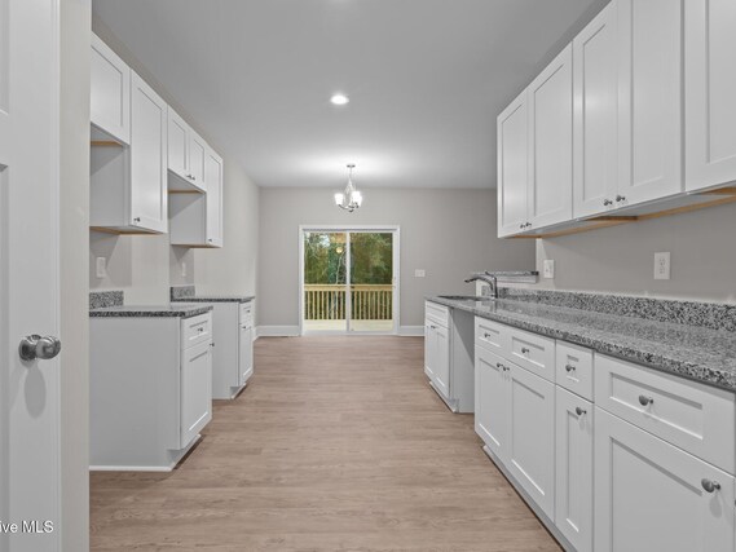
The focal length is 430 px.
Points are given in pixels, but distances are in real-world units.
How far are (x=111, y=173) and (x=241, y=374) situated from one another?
6.60 ft

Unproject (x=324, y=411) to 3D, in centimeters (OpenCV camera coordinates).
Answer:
(-34, 105, 330)

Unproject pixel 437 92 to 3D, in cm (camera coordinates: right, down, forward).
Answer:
(59, -157, 369)

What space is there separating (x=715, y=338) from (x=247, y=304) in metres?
3.33

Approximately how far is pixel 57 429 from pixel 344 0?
2.46 meters

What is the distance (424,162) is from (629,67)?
424 centimetres

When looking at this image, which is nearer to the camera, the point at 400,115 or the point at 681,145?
the point at 681,145

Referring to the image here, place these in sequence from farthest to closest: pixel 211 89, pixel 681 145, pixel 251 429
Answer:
pixel 211 89, pixel 251 429, pixel 681 145

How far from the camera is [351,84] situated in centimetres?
349

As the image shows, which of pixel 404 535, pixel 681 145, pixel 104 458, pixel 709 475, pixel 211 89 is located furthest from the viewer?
pixel 211 89

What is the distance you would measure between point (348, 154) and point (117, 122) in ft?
11.8

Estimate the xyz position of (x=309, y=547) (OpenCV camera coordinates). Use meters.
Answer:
(-0.23, 1.06, 1.66)

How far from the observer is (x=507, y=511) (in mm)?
1950

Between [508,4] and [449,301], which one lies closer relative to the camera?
[508,4]

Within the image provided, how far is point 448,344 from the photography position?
3.33m

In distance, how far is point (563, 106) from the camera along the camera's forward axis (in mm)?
2237

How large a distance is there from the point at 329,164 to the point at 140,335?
13.8ft

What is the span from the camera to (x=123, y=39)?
9.06ft

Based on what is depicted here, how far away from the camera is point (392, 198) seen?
7.55 meters

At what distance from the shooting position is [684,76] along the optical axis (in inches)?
56.8

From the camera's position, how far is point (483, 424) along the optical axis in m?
2.54

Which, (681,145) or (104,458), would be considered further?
(104,458)

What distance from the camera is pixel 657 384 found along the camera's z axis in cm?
112
